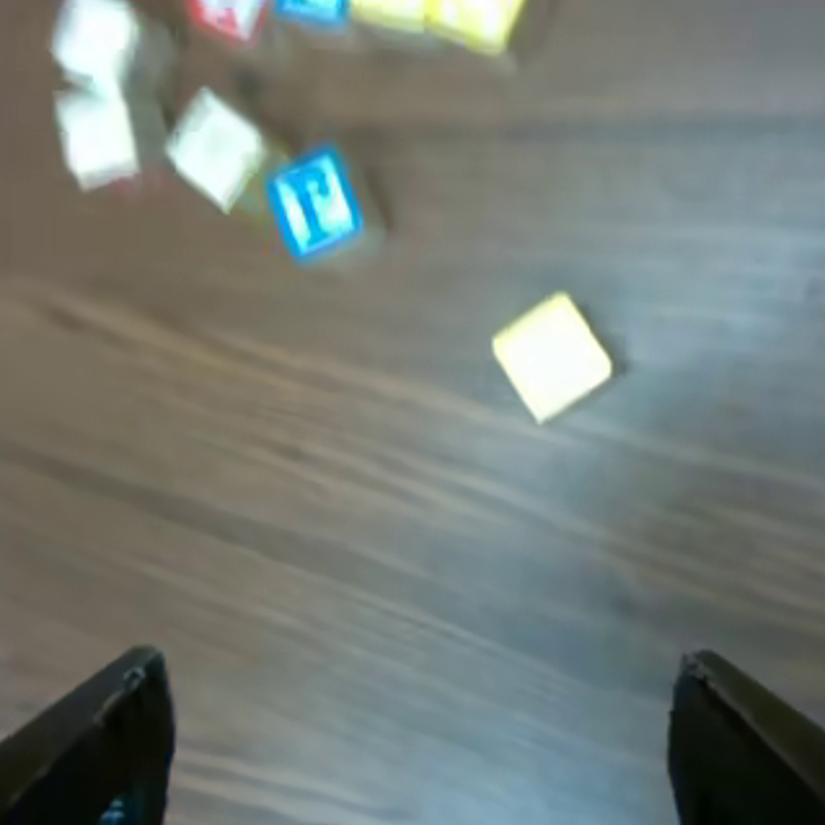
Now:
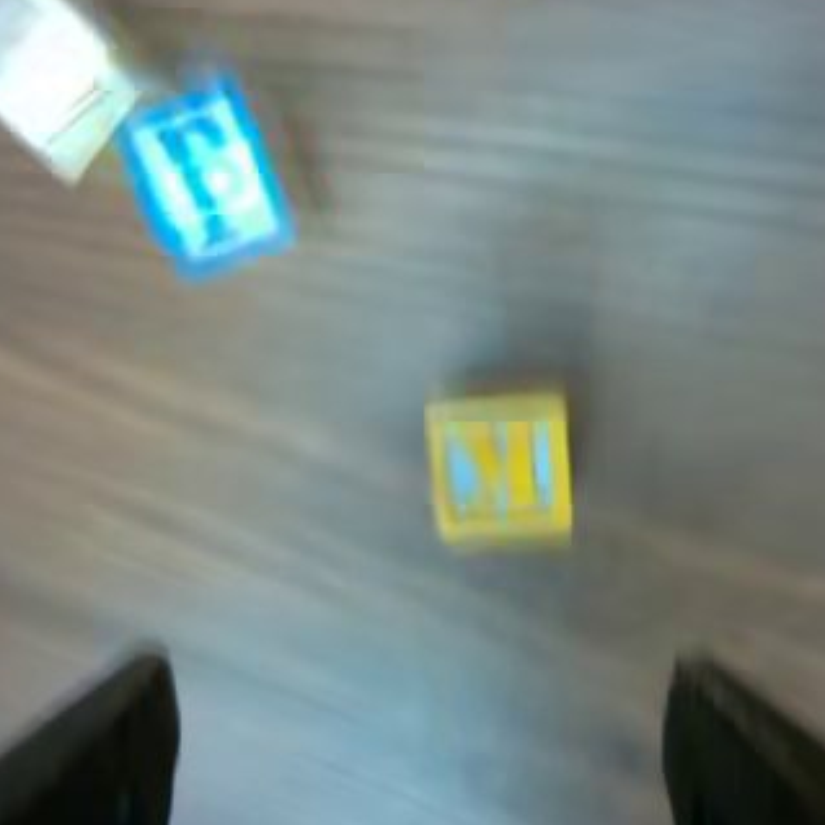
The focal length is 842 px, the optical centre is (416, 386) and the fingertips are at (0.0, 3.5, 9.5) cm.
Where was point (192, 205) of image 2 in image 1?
[302, 217]
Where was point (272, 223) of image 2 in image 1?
[353, 224]
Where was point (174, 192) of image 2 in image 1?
[291, 210]
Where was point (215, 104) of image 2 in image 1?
[321, 159]
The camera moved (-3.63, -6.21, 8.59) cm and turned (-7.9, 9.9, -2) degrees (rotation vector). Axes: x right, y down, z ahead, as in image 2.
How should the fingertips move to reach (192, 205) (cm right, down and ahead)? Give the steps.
Same point in image 1: (302, 217)
Lens distortion: small
Corrected for the turn = (302, 217) rotated by (7.9, -9.9, 2) degrees = (149, 75)
Parallax in y = 75 - 205 = -130 px
Pixels from centre = 75 - 386 = -311 px
Depth = (focal length * move down - pixels from centre * move ahead) / parallax = (842 * (-6.21) - (-311) * 8.59) / (-130) = (-5228.82 - (-2671.49)) / (-130) = -2557.33 / (-130) = 19.7 cm
Right of the camera = (x - centre x) * depth / focal length = (192 - 416) * 19.7 / 842 = -5.2 cm
Down from the camera = (y - centre y) * depth / focal length = (205 - 386) * 19.7 / 842 = -4.2 cm
Offset = (right, down, depth) - fingertips = (-5.2, -4.2, 19.7) - (0.0, 3.5, 9.5) = (-5.2, -7.7, 10.2) cm
Between the fingers? no
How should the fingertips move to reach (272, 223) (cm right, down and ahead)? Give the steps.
Same point in image 1: (353, 224)
Lens distortion: small
Corrected for the turn = (353, 224) rotated by (7.9, -9.9, 2) degrees = (206, 88)
Parallax in y = 88 - 223 = -135 px
Pixels from centre = 88 - 386 = -298 px
Depth = (focal length * move down - pixels from centre * move ahead) / parallax = (842 * (-6.21) - (-298) * 8.59) / (-135) = (-5228.82 - (-2559.82)) / (-135) = -2669 / (-135) = 19.8 cm
Right of the camera = (x - centre x) * depth / focal length = (272 - 416) * 19.8 / 842 = -3.4 cm
Down from the camera = (y - centre y) * depth / focal length = (223 - 386) * 19.8 / 842 = -3.8 cm
Offset = (right, down, depth) - fingertips = (-3.4, -3.8, 19.8) - (0.0, 3.5, 9.5) = (-3.4, -7.3, 10.3) cm
Between the fingers? no
